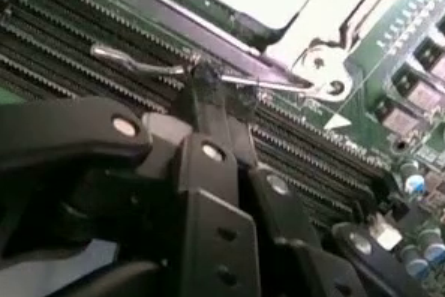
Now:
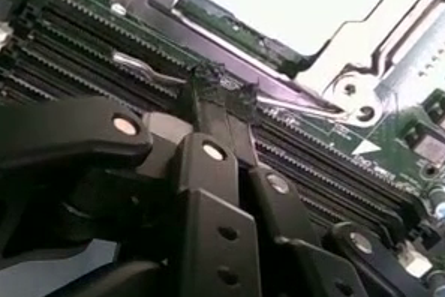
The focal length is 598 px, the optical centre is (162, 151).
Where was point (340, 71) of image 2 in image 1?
[309, 44]
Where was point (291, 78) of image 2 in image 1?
[261, 52]
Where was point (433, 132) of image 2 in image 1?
[402, 106]
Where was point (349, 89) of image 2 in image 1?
[318, 63]
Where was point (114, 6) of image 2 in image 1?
out of view
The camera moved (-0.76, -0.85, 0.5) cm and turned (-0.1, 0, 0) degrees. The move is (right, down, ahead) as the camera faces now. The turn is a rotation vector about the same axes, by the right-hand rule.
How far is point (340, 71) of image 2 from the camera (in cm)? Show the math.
Same point in image 1: (309, 44)
Lens distortion: small
With the camera's turn undone = (309, 44) rotated by (0.1, 0, 0) degrees = (309, 43)
Parallax in x = 309 - 340 = -31 px
Pixels from centre = 309 - 162 = 147 px
Depth = (focal length × move right - pixels from centre × move ahead) / parallax = (598 × (-0.76) - 147 × 0.5) / (-31) = (-454.48 - 73.5) / (-31) = -527.98 / (-31) = 17.0 cm
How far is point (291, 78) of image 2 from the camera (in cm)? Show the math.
Same point in image 1: (261, 52)
Lens distortion: small
With the camera's turn undone = (261, 52) rotated by (0.1, 0, 0) degrees = (261, 51)
Parallax in x = 261 - 291 = -30 px
Pixels from centre = 261 - 162 = 99 px
Depth = (focal length × move right - pixels from centre × move ahead) / parallax = (598 × (-0.76) - 99 × 0.5) / (-30) = (-454.48 - 49.5) / (-30) = -503.98 / (-30) = 16.8 cm
